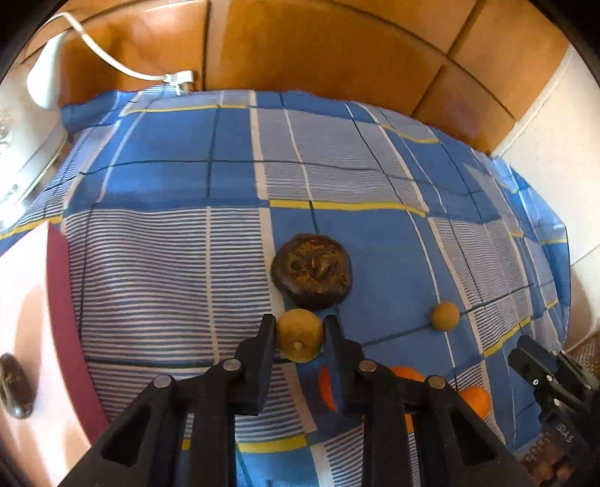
Distance of the point at (192, 83) from the lens (centimeters)?
Roughly 22.8 cm.

The point at (398, 317) from the point at (192, 83), distance (centimeters)?
Roughly 37.5 cm.

Looking at this photo, what's the depth of the point at (250, 406) (centimeters)?
Roughly 6.3 cm.

The point at (167, 258) or the point at (398, 317), which one's closer?
The point at (167, 258).

